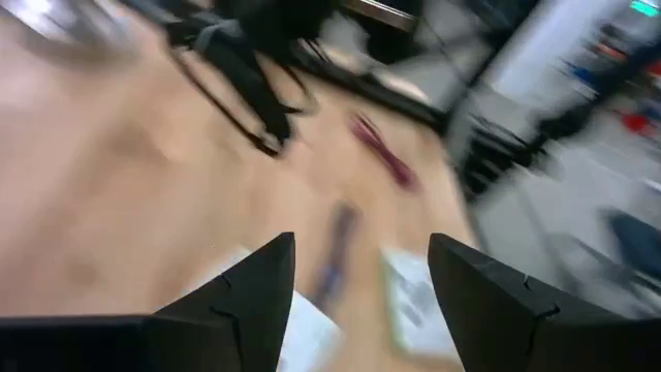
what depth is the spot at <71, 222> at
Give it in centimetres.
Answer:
29.4
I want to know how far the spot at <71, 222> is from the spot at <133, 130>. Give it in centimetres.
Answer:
14.6
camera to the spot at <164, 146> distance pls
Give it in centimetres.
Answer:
40.4
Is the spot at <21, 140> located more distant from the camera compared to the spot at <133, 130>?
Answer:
nope
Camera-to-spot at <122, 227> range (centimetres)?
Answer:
30.3
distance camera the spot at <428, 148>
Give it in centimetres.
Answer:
71.1
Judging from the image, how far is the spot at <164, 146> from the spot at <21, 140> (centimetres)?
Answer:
13.0
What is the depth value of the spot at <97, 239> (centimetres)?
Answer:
28.8
